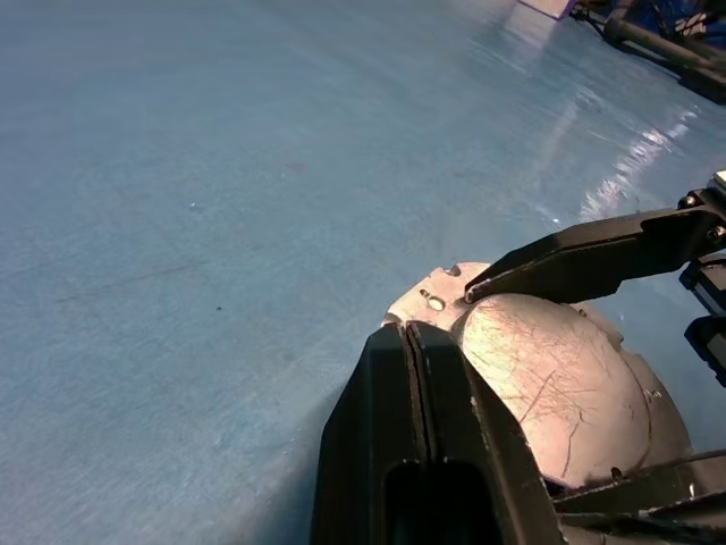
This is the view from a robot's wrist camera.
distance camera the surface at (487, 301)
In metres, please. 0.125
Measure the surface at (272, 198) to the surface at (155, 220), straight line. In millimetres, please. 52
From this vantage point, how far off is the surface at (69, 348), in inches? 4.9
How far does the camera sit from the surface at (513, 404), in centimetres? 10.3
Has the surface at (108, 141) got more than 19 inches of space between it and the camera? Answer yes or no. no
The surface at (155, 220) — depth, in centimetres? 17.0
